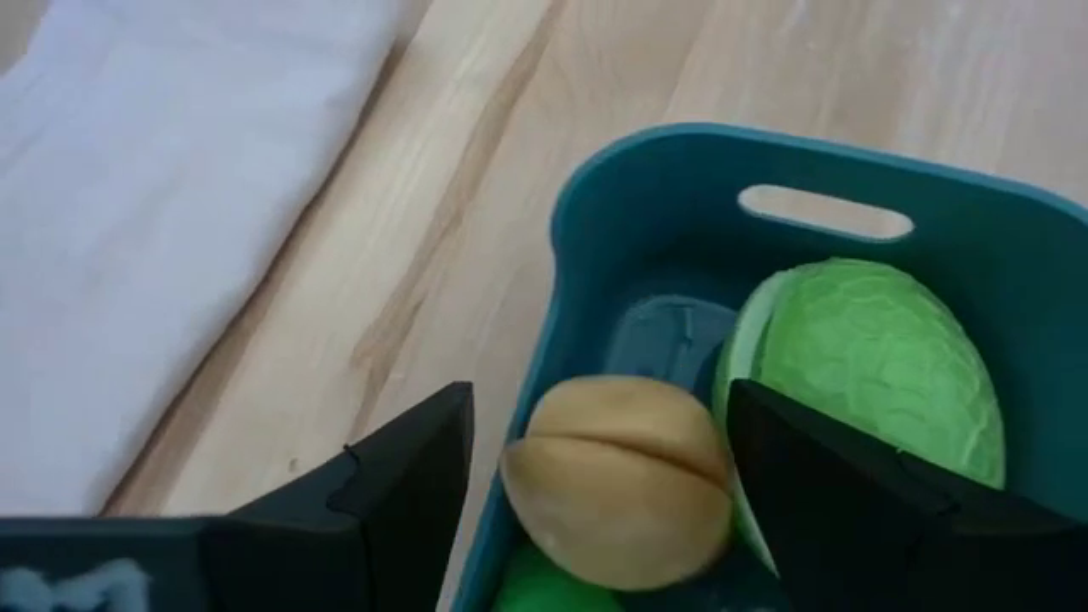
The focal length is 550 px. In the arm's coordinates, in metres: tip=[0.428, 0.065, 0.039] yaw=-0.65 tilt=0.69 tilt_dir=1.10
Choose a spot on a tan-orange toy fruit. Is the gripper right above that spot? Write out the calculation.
Tan-orange toy fruit: pixel (614, 470)
Spot straight below the gripper: (599, 402)
Offset right in the image ≈ 0.002 m
Offset up in the image ≈ -0.013 m
Image right, in the arm's axes = (cos(yaw), sin(yaw)) = (cos(-0.65), sin(-0.65)) = (0.796, -0.605)
Image up, in the arm's axes = (-sin(yaw), cos(yaw)) = (0.605, 0.796)
Move = offset right × image right + offset up × image up = 0.002 × (0.796, -0.605) + (-0.013) × (0.605, 0.796) = (-0.006, -0.012) m
New position = tip + move = (0.428, 0.065) + (-0.006, -0.012) = (0.422, 0.053) m
Length of the move = √((-0.006)² + (-0.012)²) = 0.013 m
Lined up (within 0.02 m)? 0.013 < 0.02, so yes
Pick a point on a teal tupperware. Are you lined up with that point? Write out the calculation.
Teal tupperware: pixel (667, 254)
Spot straight below the gripper: (599, 402)
Offset right in the image ≈ 0.017 m
Offset up in the image ≈ 0.041 m
Image right, in the arm's axes = (cos(yaw), sin(yaw)) = (cos(-0.65), sin(-0.65)) = (0.796, -0.605)
Image up, in the arm's axes = (-sin(yaw), cos(yaw)) = (0.605, 0.796)
Move = offset right × image right + offset up × image up = 0.017 × (0.796, -0.605) + 0.041 × (0.605, 0.796) = (0.038, 0.022) m
New position = tip + move = (0.428, 0.065) + (0.038, 0.022) = (0.466, 0.087) m
Length of the move = √(0.038² + 0.022²) = 0.044 m
Lined up (within 0.02 m)? 0.044 ≥ 0.02, so no
